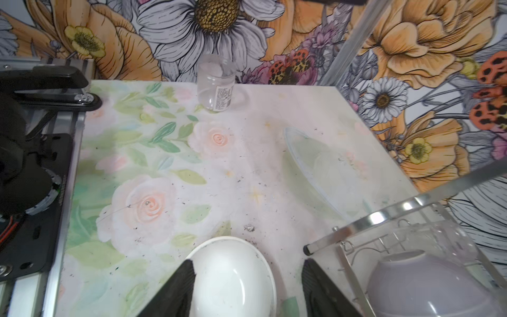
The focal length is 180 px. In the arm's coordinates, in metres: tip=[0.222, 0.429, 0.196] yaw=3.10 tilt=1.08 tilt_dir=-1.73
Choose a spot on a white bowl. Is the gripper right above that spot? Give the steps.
White bowl: at (235, 289)
Spot straight below the gripper: (216, 288)
Gap right in the picture: about 0.026 m
Gap up in the picture: about -0.002 m
Picture right, in the arm's axes = (cos(yaw), sin(yaw)) = (cos(3.10), sin(3.10)) = (-0.999, 0.042)
Picture up, in the arm's axes = (-sin(yaw), cos(yaw)) = (-0.042, -0.999)
Move = gap right * picture right + gap up * picture up = 0.026 * (-0.999, 0.042) + (-0.002) * (-0.042, -0.999) = (-0.026, 0.003) m
Target = tip + move = (0.222, 0.429) + (-0.026, 0.003) = (0.196, 0.432) m
Length of the move = sqrt((-0.026)^2 + 0.003^2) = 0.026 m
Lined up (within 0.02 m)? 0.026 >= 0.02, so no
